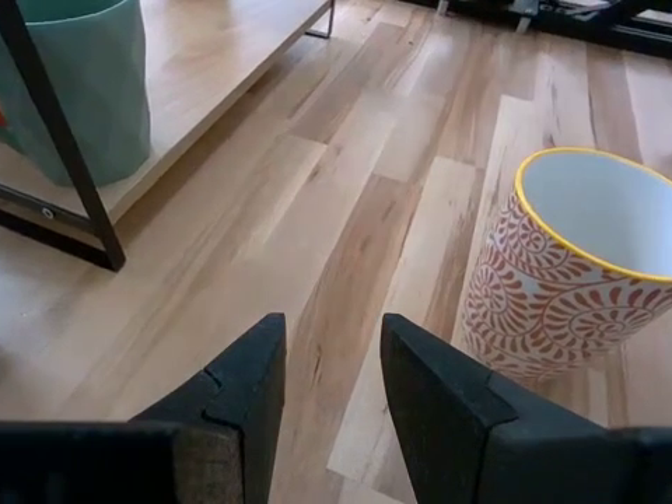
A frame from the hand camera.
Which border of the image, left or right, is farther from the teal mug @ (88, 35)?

right

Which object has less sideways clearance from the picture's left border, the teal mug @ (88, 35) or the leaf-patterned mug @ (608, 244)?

the teal mug

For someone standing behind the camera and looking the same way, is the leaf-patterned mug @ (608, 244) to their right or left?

right

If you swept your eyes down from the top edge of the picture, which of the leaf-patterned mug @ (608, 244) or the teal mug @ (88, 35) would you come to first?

the teal mug

